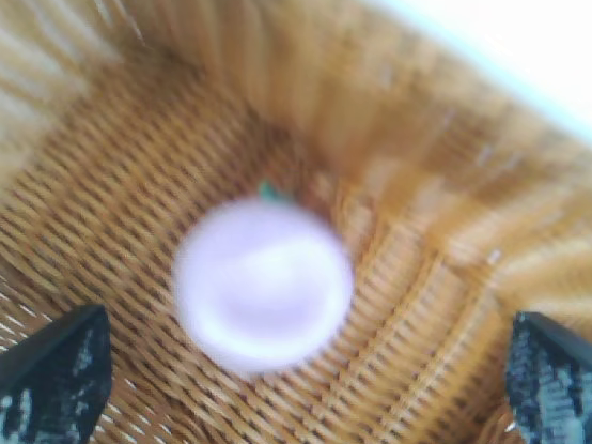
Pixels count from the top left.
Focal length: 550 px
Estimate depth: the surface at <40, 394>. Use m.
Approximately 0.094 m.

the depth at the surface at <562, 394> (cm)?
The camera is 10.0 cm from the surface at <562, 394>.

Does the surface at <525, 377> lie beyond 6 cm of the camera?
Yes.

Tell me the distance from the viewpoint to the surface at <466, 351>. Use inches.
It's roughly 11.0 in from the lens.

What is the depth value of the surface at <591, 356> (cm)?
I'd say 9.9 cm.

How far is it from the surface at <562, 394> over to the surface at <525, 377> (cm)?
Around 1.4 cm, point to point.

